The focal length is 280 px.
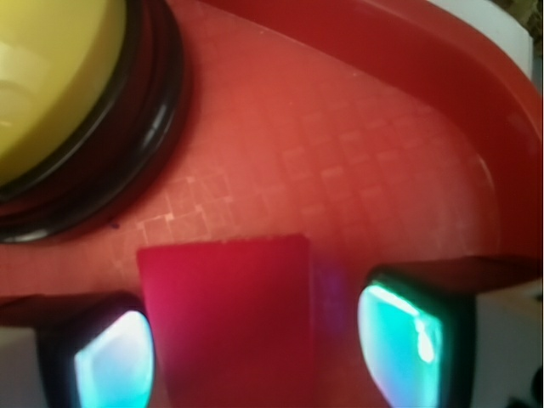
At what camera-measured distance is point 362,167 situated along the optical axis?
0.247 ft

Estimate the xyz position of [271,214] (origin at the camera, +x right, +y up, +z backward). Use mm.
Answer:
(3, -2, -74)

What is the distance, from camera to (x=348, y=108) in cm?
7.8

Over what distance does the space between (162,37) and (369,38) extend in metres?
0.054

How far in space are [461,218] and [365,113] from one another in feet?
0.127

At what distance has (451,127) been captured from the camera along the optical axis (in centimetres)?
7.6

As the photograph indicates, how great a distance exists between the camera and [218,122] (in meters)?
0.078

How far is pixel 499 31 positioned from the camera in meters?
0.090

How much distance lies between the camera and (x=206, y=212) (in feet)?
0.243

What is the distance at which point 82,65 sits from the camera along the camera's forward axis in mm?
47

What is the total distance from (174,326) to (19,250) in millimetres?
58

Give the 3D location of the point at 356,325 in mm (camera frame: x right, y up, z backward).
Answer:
(25, -30, -70)

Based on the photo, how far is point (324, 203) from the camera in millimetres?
74

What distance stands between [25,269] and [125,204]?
0.035m

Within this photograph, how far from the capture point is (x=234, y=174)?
76mm

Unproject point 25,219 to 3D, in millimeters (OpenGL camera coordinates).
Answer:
(-54, -3, -61)

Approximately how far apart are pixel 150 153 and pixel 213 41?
42 millimetres

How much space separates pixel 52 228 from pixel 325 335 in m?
0.071
